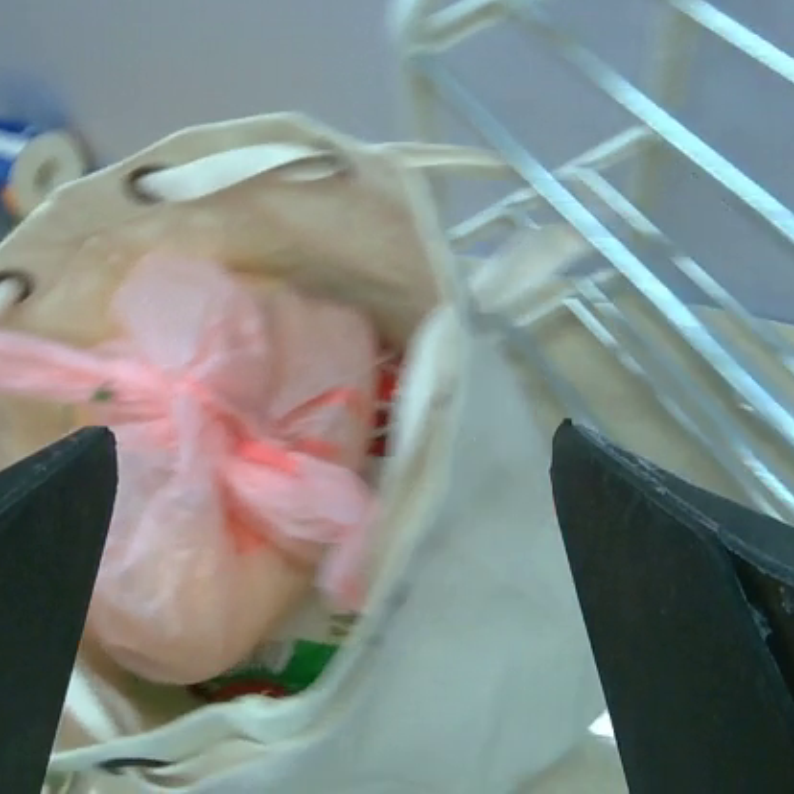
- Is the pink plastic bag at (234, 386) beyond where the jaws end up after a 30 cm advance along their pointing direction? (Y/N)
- N
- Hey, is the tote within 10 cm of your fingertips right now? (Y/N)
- N
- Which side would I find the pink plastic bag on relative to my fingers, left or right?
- Confirmed: left.
